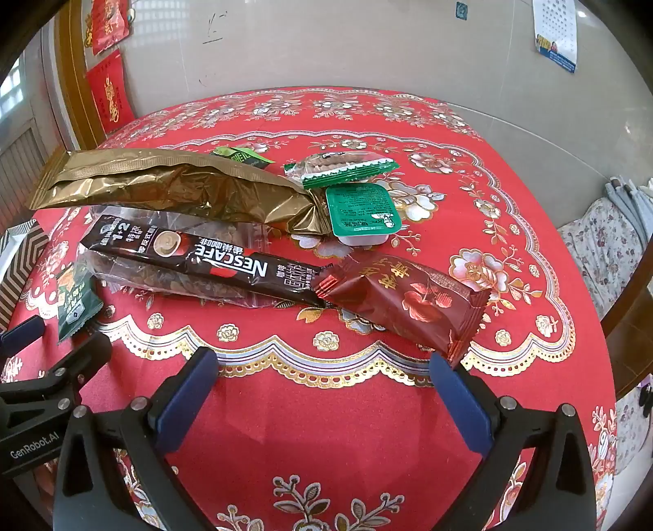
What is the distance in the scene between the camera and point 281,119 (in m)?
0.302

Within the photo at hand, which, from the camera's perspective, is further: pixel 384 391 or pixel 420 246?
pixel 420 246

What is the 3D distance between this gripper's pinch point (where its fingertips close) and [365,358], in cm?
2.4

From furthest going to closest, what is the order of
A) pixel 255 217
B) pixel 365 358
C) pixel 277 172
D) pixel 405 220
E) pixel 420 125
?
pixel 420 125
pixel 277 172
pixel 405 220
pixel 255 217
pixel 365 358

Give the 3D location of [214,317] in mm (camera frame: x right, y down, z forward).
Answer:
(-59, 23, 126)

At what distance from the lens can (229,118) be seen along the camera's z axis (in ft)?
1.059

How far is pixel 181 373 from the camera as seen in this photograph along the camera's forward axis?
81mm

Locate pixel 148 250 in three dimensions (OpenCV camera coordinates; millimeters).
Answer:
(-88, -13, 103)

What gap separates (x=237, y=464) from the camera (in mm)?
83

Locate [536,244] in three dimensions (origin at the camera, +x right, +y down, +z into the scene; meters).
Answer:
(0.186, -0.027, 0.161)

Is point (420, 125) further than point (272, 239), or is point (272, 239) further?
point (420, 125)

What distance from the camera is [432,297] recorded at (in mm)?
107

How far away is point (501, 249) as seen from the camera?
0.512 ft

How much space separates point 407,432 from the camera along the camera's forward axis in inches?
3.62

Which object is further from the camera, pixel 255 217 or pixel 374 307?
pixel 255 217

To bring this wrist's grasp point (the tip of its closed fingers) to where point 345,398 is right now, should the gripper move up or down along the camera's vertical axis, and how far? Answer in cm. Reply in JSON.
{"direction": "down", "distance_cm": 1.8}

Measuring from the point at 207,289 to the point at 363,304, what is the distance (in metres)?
0.079

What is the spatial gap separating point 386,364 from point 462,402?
44mm

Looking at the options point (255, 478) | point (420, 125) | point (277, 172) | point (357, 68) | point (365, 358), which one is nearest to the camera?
point (255, 478)

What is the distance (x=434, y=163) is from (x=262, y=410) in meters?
0.263

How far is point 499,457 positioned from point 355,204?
5.96 inches

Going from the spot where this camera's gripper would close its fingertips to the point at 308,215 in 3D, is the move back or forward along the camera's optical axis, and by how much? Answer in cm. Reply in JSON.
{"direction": "forward", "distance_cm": 2.7}

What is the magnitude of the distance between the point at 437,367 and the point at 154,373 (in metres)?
0.141

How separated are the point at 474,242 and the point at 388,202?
0.072 metres

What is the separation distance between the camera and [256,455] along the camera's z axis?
8.6 cm

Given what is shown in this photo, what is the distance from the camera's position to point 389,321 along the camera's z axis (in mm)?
108

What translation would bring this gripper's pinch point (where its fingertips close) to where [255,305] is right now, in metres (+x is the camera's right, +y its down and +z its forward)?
(-0.038, -0.021, 0.001)
